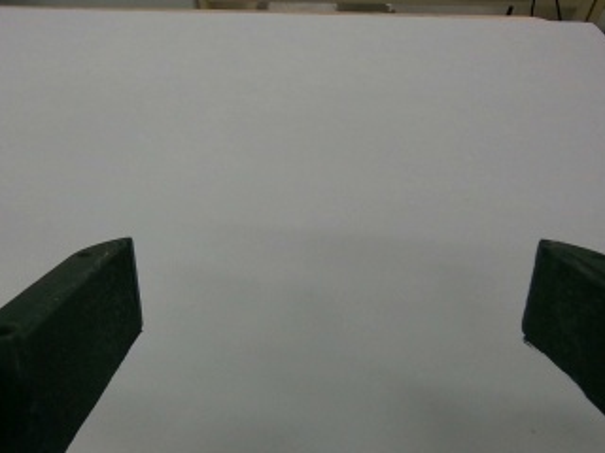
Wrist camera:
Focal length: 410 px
Operator: When you look at this picture and think about how far things are from the camera, which would you say is nearer, the spot at (53, 167) or the spot at (331, 23)?
Robot: spot at (53, 167)
Operator: Checking: how far is the spot at (520, 391) from my camera right now in cm? Number only.
Robot: 11.9
Operator: Is the spot at (471, 189) nearer than 11 centimetres to the camera or not? (yes/no)
Robot: No.
Operator: Nearer to camera: the spot at (190, 350), or the spot at (471, 234)?
Robot: spot at (190, 350)
Operator: The spot at (161, 197) — depth in cm? Number only.
Robot: 18.5
